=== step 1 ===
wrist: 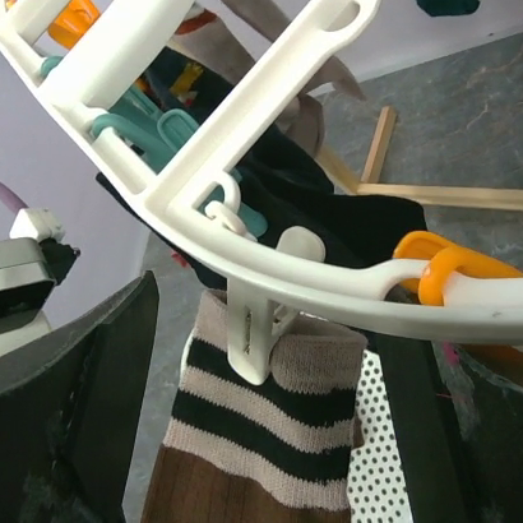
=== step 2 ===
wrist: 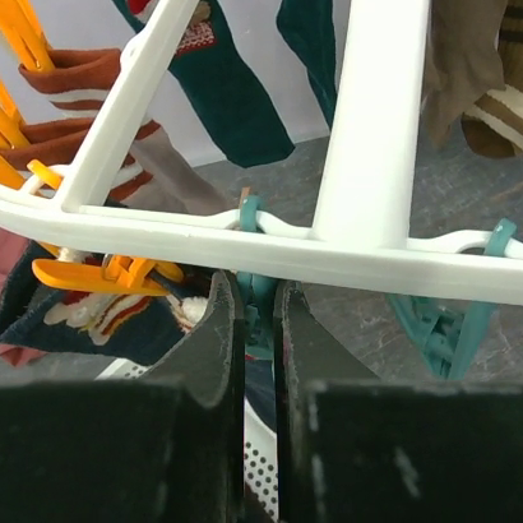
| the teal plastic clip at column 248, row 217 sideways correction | Left: 4 mm |
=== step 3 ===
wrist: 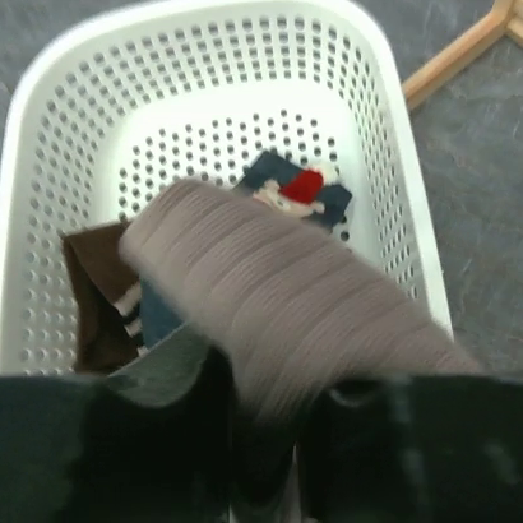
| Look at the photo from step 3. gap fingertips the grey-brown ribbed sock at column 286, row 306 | 62 mm |
